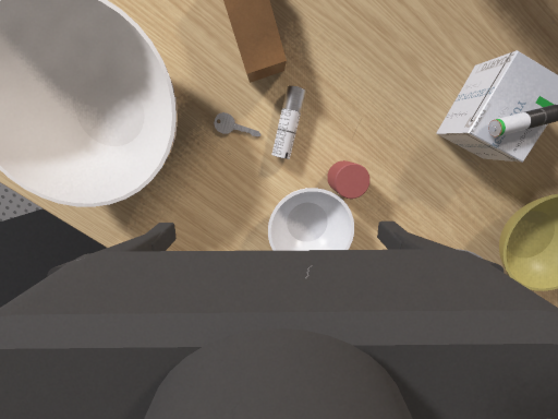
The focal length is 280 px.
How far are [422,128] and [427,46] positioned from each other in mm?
75

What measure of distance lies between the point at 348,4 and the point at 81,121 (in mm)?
272

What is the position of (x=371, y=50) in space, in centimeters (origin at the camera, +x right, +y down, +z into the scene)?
(8.7, -15.0, 26.2)

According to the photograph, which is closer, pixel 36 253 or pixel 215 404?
pixel 215 404

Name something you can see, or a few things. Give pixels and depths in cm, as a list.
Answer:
- block [256, 37]: 22.3 cm
- key [231, 124]: 27.1 cm
- cylinder [349, 179]: 25.5 cm
- battery [289, 121]: 25.7 cm
- box [498, 99]: 23.1 cm
- bowl [311, 222]: 29.7 cm

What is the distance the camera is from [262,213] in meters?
0.297

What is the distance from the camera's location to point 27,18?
209mm

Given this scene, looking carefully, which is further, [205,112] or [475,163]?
[475,163]

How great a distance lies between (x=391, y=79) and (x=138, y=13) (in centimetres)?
24.1

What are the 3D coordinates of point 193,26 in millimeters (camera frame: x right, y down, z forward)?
(-78, -166, 251)

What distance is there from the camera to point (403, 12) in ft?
0.836

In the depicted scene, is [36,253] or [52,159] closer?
[52,159]

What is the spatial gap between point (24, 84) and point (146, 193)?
131 millimetres

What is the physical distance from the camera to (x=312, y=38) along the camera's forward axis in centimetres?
25.7

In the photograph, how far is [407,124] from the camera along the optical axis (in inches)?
11.02

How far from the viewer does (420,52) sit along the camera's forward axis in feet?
0.866

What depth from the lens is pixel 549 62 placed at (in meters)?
0.270

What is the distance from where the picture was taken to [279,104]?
0.270 metres
